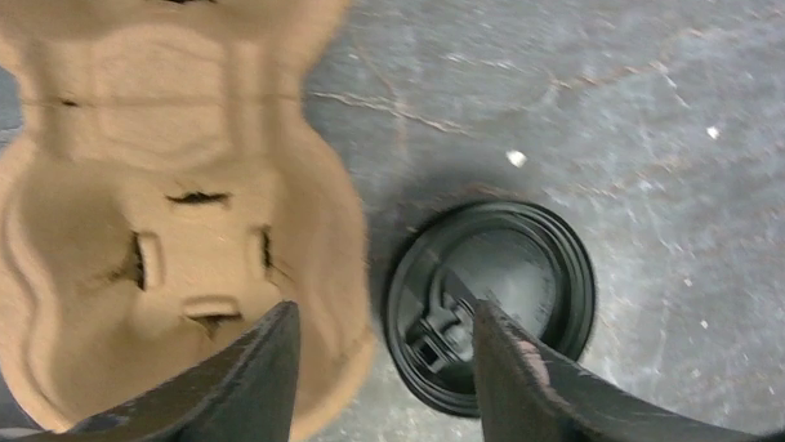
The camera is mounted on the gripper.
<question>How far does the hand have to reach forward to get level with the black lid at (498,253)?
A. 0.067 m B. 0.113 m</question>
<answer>A</answer>
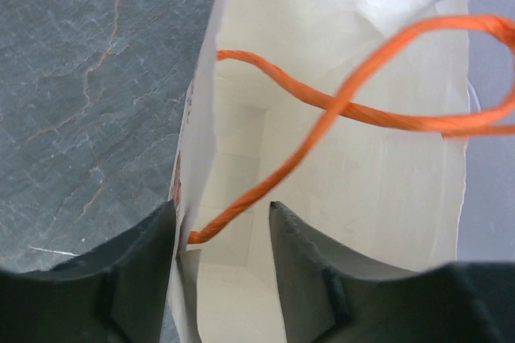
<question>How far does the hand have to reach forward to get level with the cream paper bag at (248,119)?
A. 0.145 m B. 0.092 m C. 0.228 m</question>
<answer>C</answer>
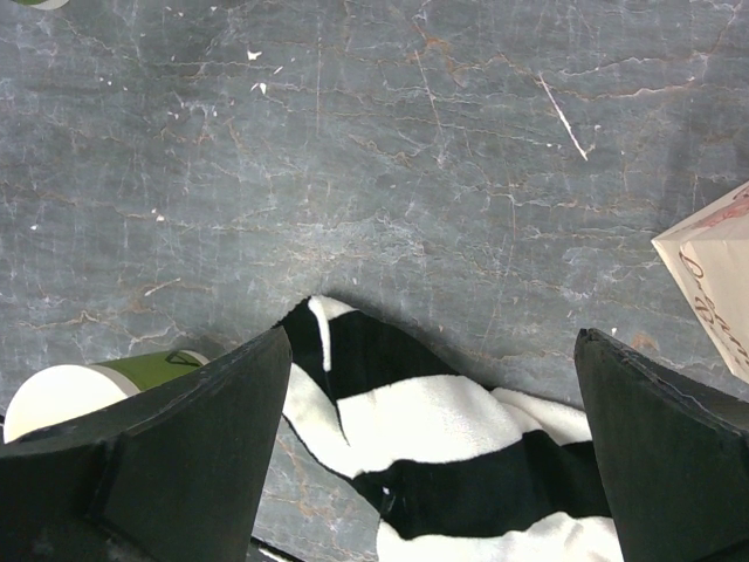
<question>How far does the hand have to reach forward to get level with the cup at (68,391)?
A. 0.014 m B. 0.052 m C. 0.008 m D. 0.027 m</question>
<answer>B</answer>
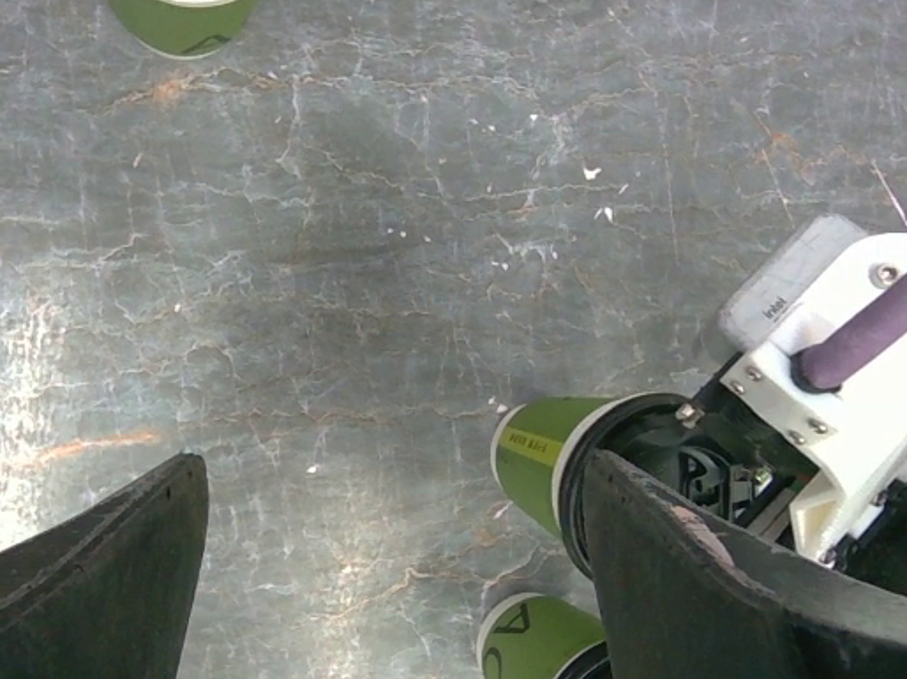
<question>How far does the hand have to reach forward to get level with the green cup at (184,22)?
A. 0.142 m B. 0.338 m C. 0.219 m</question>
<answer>C</answer>
